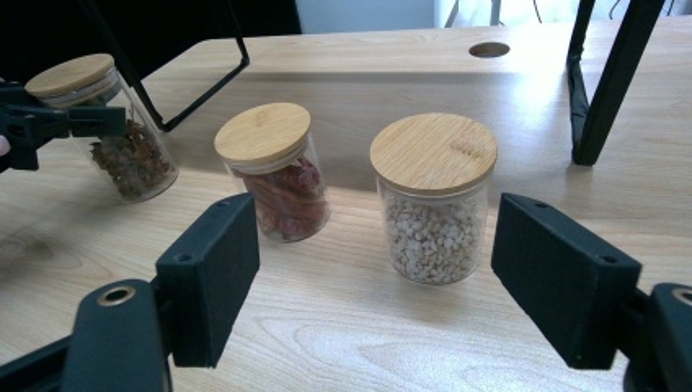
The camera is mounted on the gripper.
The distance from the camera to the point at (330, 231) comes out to 275 millimetres.
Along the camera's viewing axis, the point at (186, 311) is 69 millimetres out.
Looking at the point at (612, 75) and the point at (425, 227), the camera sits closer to the point at (425, 227).
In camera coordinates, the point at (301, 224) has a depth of 265 millimetres.
